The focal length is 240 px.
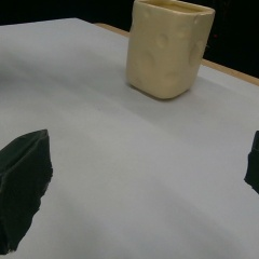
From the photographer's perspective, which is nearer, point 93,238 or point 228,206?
point 93,238

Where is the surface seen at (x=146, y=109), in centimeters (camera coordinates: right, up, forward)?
(2.1, 2.5, 29.7)

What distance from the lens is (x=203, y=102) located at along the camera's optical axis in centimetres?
33.2

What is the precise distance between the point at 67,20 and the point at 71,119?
467mm

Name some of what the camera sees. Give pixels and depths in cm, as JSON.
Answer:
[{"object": "cup", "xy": [169, 45], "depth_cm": 27.1}]

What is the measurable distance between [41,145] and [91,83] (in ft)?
0.882

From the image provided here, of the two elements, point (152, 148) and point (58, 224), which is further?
point (152, 148)

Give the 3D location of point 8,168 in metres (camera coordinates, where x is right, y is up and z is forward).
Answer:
(-0.034, -0.011, 0.065)

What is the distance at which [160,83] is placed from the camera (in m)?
0.300

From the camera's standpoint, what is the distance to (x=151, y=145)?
0.242 metres

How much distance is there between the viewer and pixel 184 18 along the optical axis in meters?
0.253

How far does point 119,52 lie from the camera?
460mm

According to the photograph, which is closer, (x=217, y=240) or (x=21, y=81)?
(x=217, y=240)

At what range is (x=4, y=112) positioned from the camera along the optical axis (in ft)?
0.848

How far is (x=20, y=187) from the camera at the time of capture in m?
0.069

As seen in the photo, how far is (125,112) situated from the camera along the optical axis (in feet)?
0.937

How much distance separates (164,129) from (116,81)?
130mm

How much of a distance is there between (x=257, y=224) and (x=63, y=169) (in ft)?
0.528
